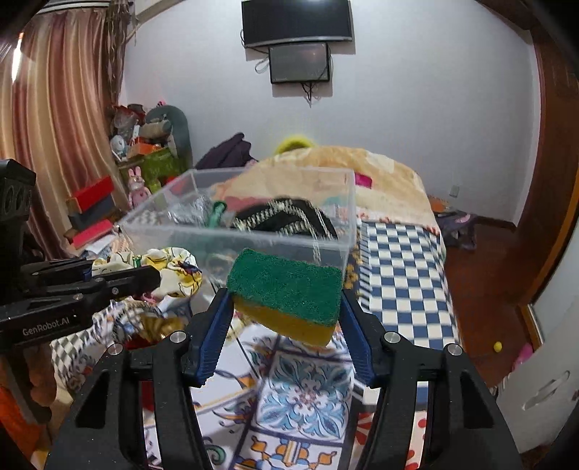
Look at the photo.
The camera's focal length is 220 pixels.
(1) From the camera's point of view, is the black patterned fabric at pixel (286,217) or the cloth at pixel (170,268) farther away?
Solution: the black patterned fabric
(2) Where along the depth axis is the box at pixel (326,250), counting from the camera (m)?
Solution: approximately 0.159 meters
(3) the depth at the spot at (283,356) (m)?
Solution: approximately 0.161 meters
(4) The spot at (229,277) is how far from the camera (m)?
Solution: approximately 0.120 meters
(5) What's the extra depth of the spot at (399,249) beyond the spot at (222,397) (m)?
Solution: approximately 0.116 meters
